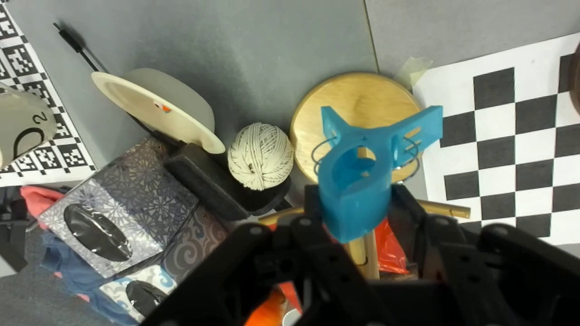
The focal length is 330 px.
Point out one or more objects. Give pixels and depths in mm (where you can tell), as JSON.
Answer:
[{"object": "disc", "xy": [357, 90], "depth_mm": 371}, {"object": "tilted bowl", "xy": [158, 104]}]

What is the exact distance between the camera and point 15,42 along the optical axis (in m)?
0.427

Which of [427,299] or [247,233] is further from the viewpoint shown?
[247,233]

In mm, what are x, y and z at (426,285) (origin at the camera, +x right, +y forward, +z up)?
(39, 95, -35)

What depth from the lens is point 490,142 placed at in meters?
0.394

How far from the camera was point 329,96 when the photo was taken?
380mm

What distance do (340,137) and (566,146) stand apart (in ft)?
1.153

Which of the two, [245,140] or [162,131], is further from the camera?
[162,131]

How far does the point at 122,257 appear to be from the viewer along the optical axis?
0.390 m

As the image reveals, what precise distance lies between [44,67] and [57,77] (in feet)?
0.063

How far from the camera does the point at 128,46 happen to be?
1.315 feet

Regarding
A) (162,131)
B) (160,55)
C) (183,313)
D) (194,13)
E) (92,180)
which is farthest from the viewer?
(162,131)

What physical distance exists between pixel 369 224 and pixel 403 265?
331mm

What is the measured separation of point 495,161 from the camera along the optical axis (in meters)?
0.405

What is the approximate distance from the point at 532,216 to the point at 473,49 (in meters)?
0.239

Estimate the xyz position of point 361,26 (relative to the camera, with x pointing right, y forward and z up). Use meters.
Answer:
(0.074, 0.351, 0.145)

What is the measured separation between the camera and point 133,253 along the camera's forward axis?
38.5 cm

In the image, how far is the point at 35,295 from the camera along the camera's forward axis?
189.9 cm
